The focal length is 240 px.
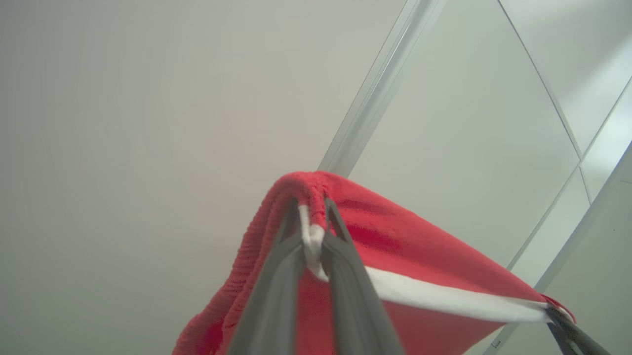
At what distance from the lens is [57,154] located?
282 mm

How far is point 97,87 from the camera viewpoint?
27.9cm

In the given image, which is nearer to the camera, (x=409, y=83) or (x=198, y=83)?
(x=198, y=83)

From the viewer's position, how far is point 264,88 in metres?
0.36

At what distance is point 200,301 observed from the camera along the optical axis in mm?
455

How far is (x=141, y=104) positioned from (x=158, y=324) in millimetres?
382

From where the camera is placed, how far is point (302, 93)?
0.39m

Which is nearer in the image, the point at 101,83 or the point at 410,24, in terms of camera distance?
the point at 101,83

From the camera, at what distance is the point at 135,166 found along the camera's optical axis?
32.9 centimetres

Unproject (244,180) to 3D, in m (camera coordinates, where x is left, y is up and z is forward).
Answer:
(0.120, 0.014, 0.412)

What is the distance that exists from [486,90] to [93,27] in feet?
2.15

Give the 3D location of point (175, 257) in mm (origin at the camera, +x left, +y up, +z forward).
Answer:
(234, -115, 403)

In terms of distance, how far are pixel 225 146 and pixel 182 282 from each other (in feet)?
0.84

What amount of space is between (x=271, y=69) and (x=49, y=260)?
1.344 feet

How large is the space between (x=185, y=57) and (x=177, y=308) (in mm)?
419

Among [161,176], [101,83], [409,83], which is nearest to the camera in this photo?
[101,83]

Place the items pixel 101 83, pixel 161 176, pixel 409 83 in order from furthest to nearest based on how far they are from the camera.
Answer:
pixel 409 83 > pixel 161 176 > pixel 101 83

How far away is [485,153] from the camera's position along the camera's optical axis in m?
0.56

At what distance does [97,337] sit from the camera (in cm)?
38.3

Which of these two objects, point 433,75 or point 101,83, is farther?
point 433,75

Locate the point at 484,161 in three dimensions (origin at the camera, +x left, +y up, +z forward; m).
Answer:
(-0.404, 0.065, 0.572)

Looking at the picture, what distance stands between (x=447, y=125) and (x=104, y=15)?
0.56 meters

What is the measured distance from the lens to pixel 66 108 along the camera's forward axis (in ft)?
0.89
